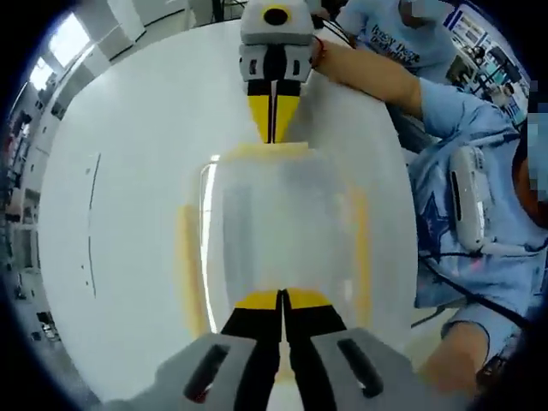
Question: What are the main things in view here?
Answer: Two grippers, a clear container, yellow tape, a white table and people in blue shirts.

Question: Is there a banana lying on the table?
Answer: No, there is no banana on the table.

Question: how far the spot at pixel (x=243, y=125) from the white tabletop located at (x=128, y=171)
Reply in plain English.
Answer: Around 20.1 centimetres, point to point.

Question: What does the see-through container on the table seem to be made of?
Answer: It seems to be made of clear plastic.

Question: From the camera's point of view, is the spot at pixel (x=421, y=236) or the spot at pixel (x=215, y=202) farther away? Reply in plain English.
Answer: The spot at pixel (x=421, y=236) is further.

